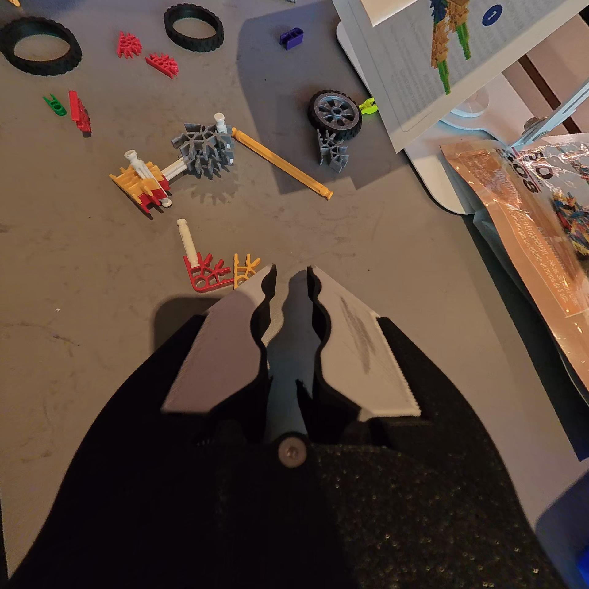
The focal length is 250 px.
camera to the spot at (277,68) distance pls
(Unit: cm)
21.0

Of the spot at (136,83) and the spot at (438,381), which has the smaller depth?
spot at (438,381)

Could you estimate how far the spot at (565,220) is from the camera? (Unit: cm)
21.1

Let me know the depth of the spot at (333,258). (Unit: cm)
17.1

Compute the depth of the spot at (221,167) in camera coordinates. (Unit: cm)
17.1

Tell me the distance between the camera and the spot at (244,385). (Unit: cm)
6.9

